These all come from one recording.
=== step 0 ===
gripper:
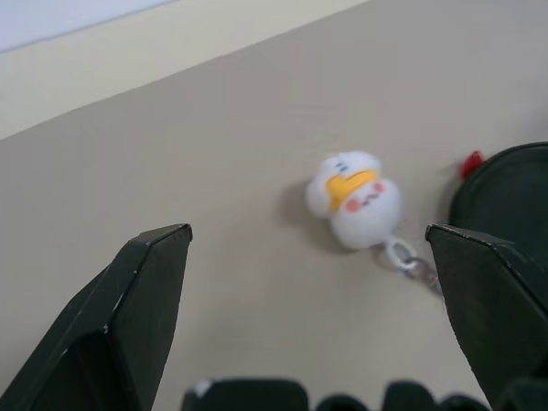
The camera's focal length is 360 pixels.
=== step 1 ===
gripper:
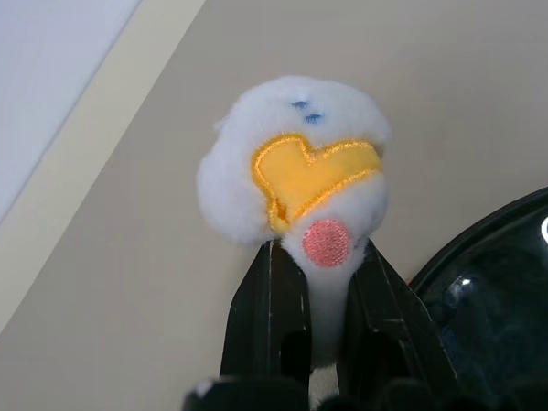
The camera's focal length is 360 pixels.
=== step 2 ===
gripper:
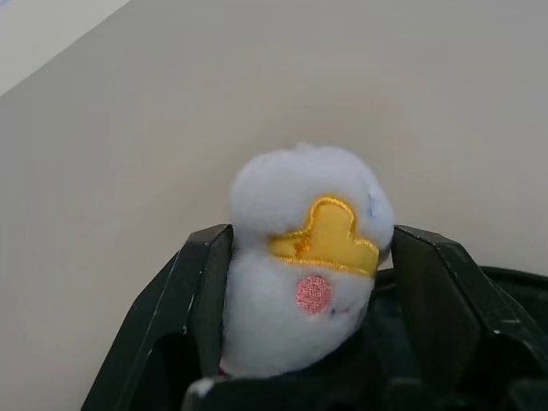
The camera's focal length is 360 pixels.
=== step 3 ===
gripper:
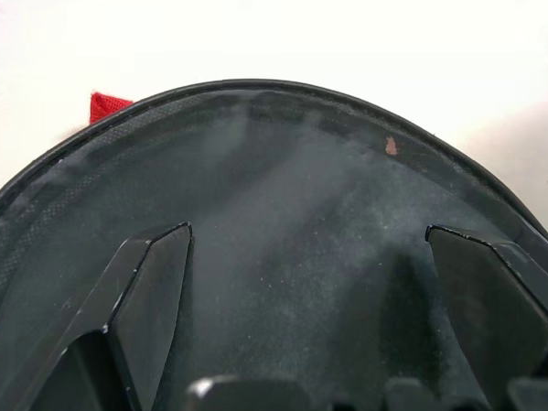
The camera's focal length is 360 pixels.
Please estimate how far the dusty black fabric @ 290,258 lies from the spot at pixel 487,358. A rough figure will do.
55 mm
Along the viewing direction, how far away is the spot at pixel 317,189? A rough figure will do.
121 mm
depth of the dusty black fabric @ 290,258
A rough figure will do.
108 mm
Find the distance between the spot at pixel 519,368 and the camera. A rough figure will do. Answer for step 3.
66 mm
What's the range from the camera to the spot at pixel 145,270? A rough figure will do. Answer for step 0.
70 mm
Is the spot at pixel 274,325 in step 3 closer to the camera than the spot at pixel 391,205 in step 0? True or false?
true
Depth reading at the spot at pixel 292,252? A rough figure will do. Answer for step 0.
238 mm
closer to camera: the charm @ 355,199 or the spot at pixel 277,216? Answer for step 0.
the charm @ 355,199
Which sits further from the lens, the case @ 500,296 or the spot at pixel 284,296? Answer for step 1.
the case @ 500,296
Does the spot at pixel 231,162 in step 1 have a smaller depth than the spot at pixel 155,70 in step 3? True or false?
true
